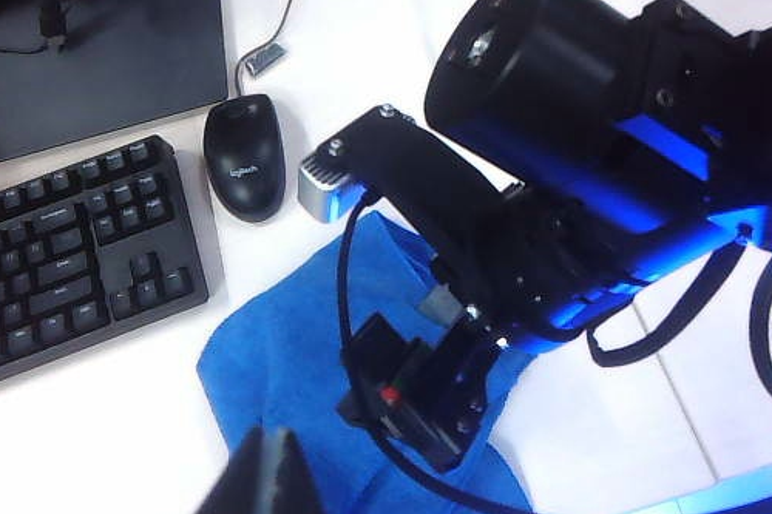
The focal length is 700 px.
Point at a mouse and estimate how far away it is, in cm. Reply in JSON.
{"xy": [243, 156], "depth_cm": 52.9}
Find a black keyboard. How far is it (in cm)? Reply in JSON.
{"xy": [5, 266], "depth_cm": 51.7}
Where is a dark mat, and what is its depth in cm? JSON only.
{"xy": [96, 33], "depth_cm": 64.1}
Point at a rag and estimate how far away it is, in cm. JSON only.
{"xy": [297, 357], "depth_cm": 46.3}
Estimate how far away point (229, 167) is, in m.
0.527
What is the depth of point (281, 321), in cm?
47.9
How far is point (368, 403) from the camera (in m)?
0.260
